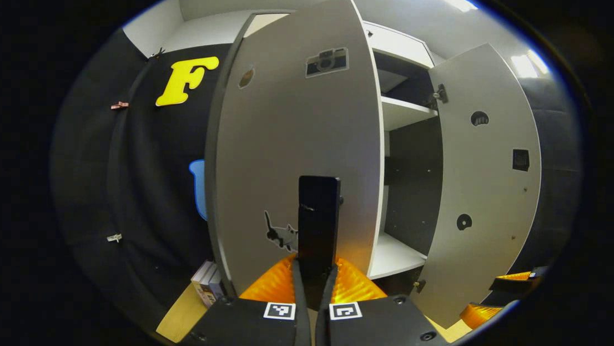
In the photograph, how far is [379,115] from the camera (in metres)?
0.127

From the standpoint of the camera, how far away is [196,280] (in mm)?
358

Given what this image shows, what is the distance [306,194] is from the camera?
10.8 cm

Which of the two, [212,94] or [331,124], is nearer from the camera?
[331,124]

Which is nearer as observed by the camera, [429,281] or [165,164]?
[429,281]

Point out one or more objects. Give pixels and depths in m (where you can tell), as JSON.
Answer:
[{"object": "shelves", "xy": [408, 112], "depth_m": 0.377}, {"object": "plane sticker", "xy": [281, 233]}]

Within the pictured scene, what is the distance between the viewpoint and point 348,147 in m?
0.138

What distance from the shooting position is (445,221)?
330 millimetres

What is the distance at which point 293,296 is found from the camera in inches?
2.94

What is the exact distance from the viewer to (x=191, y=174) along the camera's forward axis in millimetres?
605

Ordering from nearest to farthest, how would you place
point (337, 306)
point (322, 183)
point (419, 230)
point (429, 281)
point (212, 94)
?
point (337, 306) < point (322, 183) < point (429, 281) < point (419, 230) < point (212, 94)

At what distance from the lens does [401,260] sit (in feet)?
1.284

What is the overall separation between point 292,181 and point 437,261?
0.475 metres

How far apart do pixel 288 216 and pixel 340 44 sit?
0.208 m

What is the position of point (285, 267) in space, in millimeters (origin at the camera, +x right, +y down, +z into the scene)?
(-15, 75, 109)

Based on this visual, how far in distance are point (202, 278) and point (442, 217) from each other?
27.95 inches

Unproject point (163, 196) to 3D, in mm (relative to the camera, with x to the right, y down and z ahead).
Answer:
(-607, 111, 563)

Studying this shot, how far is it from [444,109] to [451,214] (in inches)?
11.66
